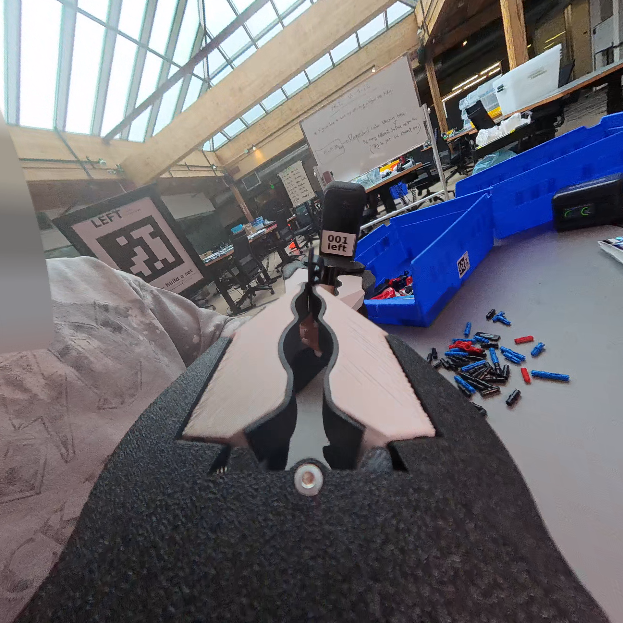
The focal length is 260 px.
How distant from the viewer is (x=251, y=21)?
15.892 feet

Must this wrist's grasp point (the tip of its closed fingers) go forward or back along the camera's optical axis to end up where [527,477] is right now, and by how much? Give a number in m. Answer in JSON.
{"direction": "forward", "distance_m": 0.021}

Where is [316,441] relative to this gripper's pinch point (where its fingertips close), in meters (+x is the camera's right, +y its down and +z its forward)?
(0.006, 0.154, 0.127)

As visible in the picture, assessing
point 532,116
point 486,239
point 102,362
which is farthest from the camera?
point 532,116

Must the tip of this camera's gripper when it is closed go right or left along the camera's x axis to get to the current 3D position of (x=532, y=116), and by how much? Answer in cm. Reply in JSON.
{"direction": "right", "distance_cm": 160.2}

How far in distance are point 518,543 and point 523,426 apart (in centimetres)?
20.6

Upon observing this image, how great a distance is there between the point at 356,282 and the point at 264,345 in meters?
0.176

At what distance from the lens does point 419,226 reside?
571 mm

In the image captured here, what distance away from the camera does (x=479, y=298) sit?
36.8 centimetres

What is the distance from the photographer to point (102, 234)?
661 millimetres

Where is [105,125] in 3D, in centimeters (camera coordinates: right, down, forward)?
(-378.7, -341.8, 480.0)

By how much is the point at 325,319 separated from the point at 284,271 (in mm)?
169

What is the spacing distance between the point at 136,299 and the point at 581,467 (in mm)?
484

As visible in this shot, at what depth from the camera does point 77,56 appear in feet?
12.823

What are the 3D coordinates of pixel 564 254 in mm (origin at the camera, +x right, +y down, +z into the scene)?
(355, -81, 367)

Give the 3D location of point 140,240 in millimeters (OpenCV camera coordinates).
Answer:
(-469, -194, 717)

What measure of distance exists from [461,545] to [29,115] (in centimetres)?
652.2

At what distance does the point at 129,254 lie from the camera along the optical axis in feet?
2.302

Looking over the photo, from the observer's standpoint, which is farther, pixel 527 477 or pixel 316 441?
pixel 316 441

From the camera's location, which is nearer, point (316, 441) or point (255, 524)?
point (255, 524)

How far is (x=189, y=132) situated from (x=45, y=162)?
2.270 meters

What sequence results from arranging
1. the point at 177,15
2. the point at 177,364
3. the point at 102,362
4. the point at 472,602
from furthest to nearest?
the point at 177,15 → the point at 177,364 → the point at 102,362 → the point at 472,602

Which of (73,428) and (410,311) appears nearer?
(73,428)

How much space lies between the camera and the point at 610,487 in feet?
0.501

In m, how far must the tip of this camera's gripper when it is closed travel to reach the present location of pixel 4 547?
0.283

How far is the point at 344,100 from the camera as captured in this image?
2.076 m

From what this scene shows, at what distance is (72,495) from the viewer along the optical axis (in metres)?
0.216
